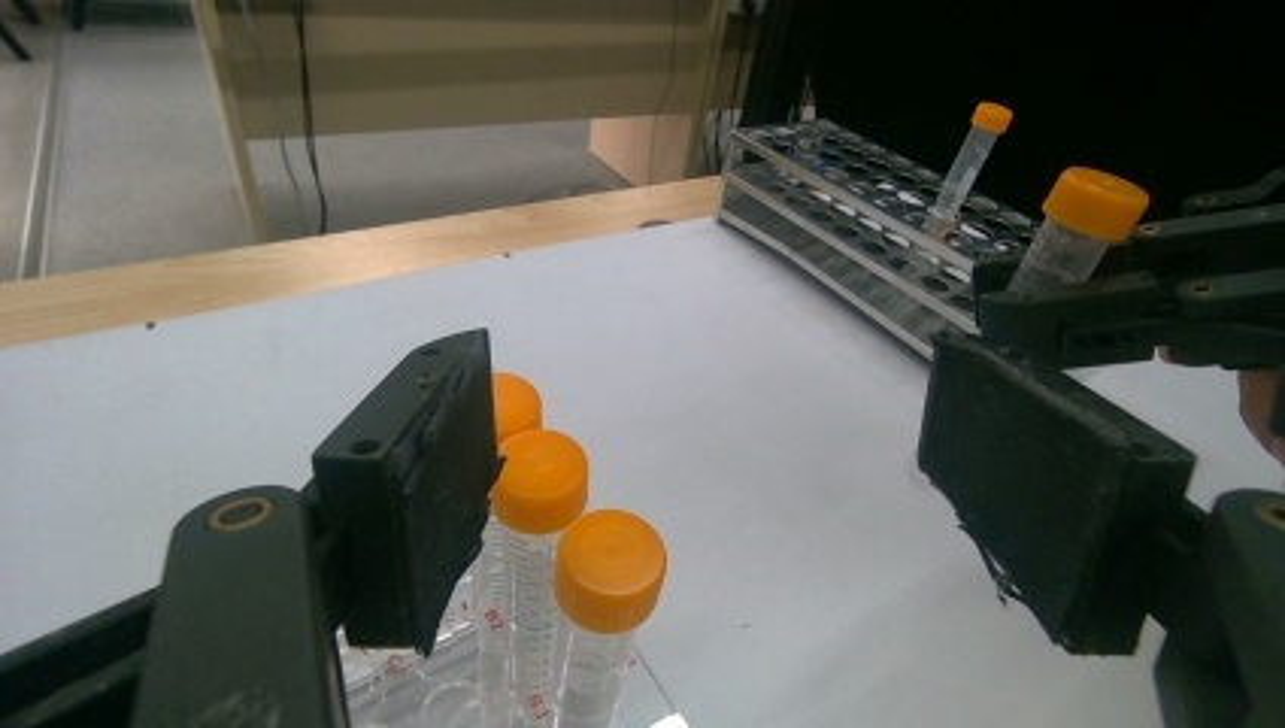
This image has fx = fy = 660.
how wide would u say the orange cap near (607, 568) is
2.0 cm
